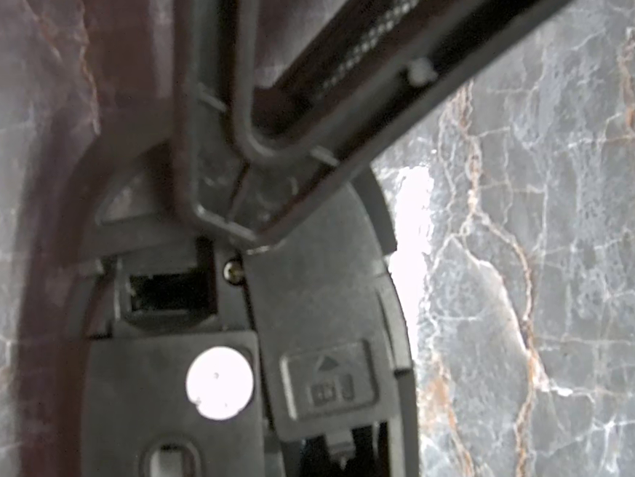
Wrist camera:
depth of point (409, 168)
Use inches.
4.8
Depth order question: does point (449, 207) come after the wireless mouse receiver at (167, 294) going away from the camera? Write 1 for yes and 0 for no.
1
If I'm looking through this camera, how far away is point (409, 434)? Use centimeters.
7.9
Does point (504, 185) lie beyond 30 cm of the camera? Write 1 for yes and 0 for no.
0
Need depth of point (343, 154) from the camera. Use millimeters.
68
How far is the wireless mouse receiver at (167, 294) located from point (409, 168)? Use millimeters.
68
